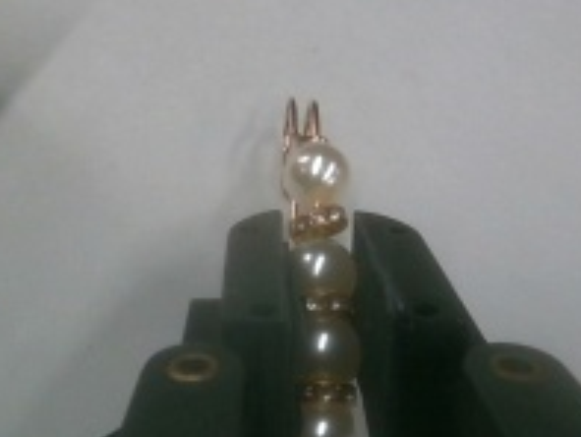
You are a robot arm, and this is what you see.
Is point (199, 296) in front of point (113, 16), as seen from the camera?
yes
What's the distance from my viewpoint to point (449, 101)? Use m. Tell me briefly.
The distance from the camera to point (449, 101) is 0.152 m.
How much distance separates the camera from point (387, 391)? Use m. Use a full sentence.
The distance from the camera to point (387, 391) comes out to 0.076 m.
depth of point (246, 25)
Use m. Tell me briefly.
The camera is separated from point (246, 25) by 0.151 m.
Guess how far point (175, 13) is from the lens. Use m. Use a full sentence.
In this image, the depth of point (175, 13) is roughly 0.148 m.
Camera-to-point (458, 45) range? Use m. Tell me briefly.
Point (458, 45) lies at roughly 0.162 m from the camera.
